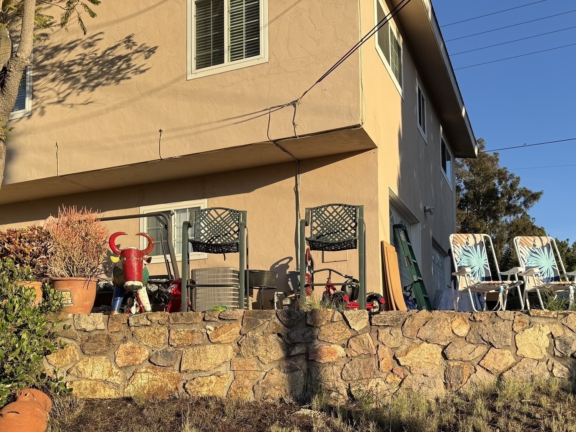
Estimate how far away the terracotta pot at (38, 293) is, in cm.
750.4
